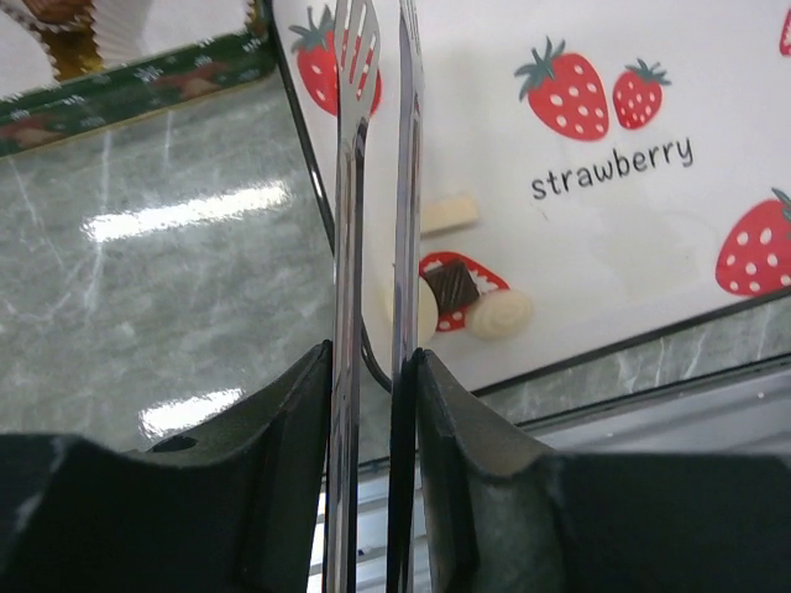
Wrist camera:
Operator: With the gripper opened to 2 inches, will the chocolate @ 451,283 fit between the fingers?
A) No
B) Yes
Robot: B
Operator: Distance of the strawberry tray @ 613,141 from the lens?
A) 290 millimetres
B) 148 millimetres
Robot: A
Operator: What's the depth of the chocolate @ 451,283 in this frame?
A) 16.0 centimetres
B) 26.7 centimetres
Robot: B
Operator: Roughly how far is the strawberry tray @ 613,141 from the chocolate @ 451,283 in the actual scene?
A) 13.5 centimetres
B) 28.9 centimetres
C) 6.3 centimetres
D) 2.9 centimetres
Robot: A
